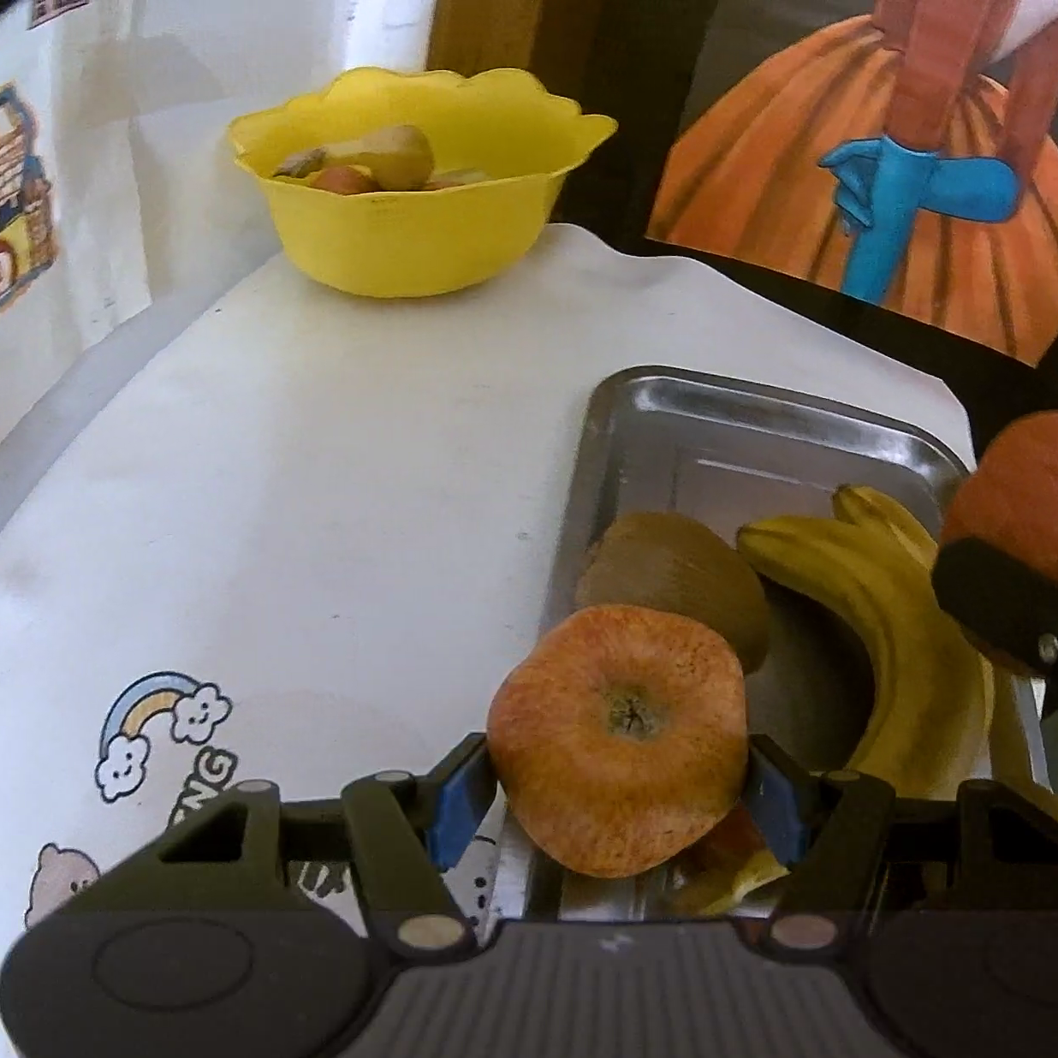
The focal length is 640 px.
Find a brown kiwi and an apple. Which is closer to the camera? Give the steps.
Brown kiwi: pixel (666, 566), depth ≈ 19.9 cm
Apple: pixel (619, 741), depth ≈ 12.5 cm
Comparison: 12.5 < 19.9
Answer: apple
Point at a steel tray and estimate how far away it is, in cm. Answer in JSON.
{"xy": [734, 412], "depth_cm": 31.6}
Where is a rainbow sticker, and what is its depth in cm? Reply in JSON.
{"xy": [161, 720], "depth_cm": 17.2}
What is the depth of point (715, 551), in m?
0.207
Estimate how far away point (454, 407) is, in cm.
28.6
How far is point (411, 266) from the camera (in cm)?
29.2
